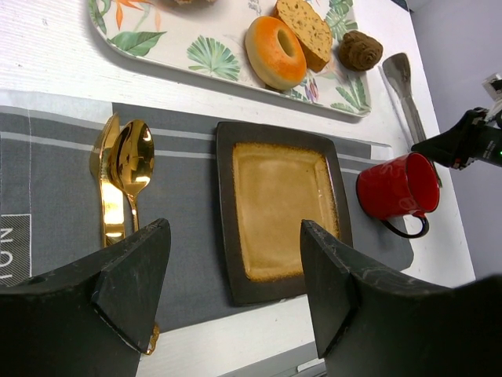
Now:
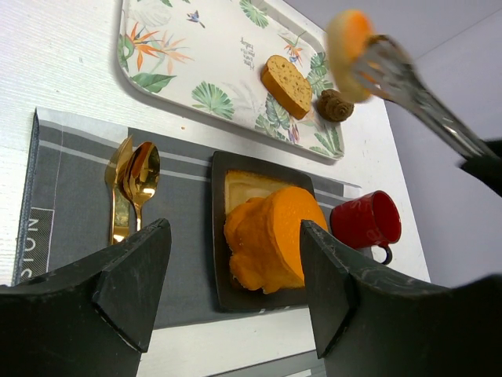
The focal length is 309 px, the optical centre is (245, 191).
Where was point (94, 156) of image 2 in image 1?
[73, 143]
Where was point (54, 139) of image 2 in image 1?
[19, 128]
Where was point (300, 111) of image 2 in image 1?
[318, 62]
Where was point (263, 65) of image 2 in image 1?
[271, 8]
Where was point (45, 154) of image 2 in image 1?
[9, 148]
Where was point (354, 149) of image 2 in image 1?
[383, 101]
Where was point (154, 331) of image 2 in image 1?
[161, 332]
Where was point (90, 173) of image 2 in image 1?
[71, 165]
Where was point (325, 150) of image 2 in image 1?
[349, 106]
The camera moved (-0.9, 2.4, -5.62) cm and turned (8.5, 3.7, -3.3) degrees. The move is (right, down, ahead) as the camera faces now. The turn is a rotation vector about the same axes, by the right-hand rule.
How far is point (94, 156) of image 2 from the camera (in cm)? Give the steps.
In image 1: (73, 143)
Lens distortion: small
Without the rotation = (73, 143) rotated by (-8.5, -3.7, 3.3) degrees = (50, 178)
Disparity in x = 50 - 94 = -44 px
Pixels from centre = 50 - 245 = -195 px
Depth = (focal length · move right - pixels from centre · move ahead) / disparity = (309 · (-0.9) - (-195) · (-5.62)) / (-44) = (-278.1 - 1095.9) / (-44) = -1374 / (-44) = 31.2 cm
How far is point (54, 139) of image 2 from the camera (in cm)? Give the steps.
In image 1: (19, 128)
Lens distortion: small
Without the rotation = (19, 128) rotated by (-8.5, -3.7, 3.3) degrees = (-5, 159)
Disparity in x = -5 - 54 = -59 px
Pixels from centre = -5 - 245 = -250 px
Depth = (focal length · move right - pixels from centre · move ahead) / disparity = (309 · (-0.9) - (-250) · (-5.62)) / (-59) = (-278.1 - 1405) / (-59) = -1683.1 / (-59) = 28.5 cm
